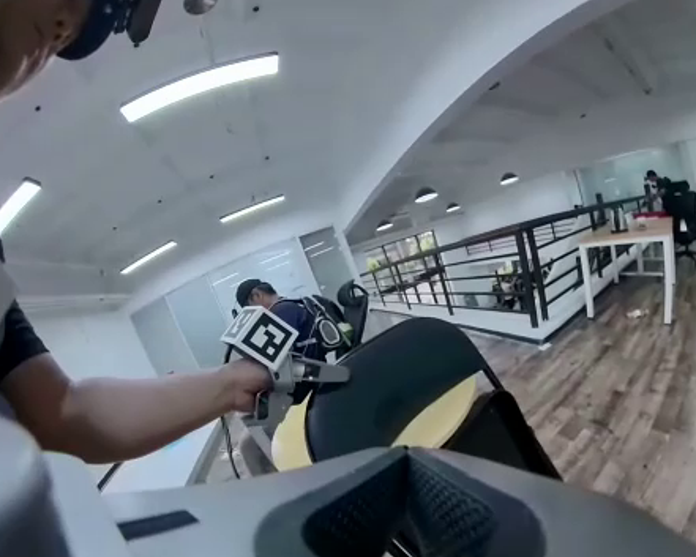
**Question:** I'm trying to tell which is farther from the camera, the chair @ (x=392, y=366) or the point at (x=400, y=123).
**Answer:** The point at (x=400, y=123) sits farther back.

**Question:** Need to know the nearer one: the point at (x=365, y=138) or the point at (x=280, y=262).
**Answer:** the point at (x=365, y=138)

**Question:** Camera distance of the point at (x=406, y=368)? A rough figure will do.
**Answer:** Maybe 44 centimeters.

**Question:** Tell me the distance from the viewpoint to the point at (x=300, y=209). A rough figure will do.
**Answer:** Roughly 562 centimeters.

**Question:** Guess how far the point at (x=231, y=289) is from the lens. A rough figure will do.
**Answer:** Depth: 527 centimeters.

